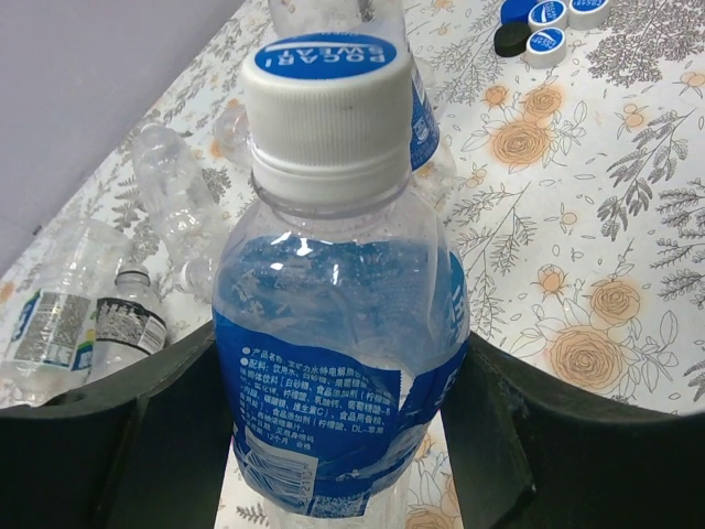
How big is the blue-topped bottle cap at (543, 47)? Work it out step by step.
Real size ≈ 3.0 cm
Opposite edges: (527, 47), (566, 47)
Size in the image = 566 - 527 = 39 px
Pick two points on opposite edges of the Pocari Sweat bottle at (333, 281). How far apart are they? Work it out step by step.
Real size ≈ 5.8 cm
Opposite edges: (215, 281), (463, 281)
Size in the image = 463 - 215 = 248 px
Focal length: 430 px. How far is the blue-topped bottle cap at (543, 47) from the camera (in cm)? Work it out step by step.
Distance = focal length × real size / size in the image = 430 × 3.0 / 39 = 33.1 cm
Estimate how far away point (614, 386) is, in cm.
25.0
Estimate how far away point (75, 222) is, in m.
0.43
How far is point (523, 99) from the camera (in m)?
0.35
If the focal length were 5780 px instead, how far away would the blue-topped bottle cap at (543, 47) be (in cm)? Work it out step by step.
Distance = focal length × real size / size in the image = 5780 × 3.0 / 39 = 444.6 cm
